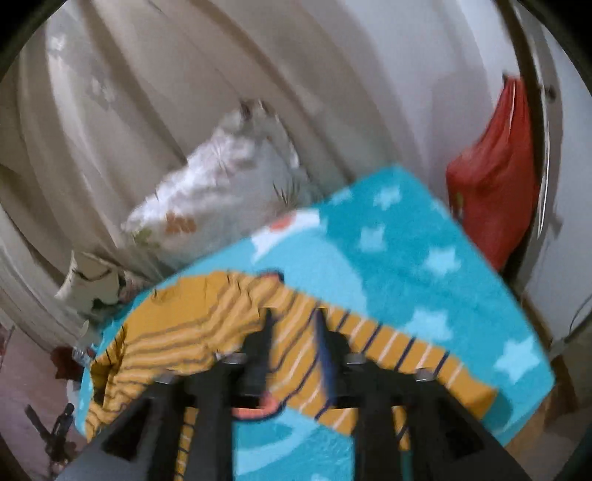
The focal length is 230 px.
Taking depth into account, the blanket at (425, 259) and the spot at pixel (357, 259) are 4.0 in apart.
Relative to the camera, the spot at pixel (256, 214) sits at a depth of 17.5 in.
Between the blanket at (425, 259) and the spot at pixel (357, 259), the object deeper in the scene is the spot at pixel (357, 259).
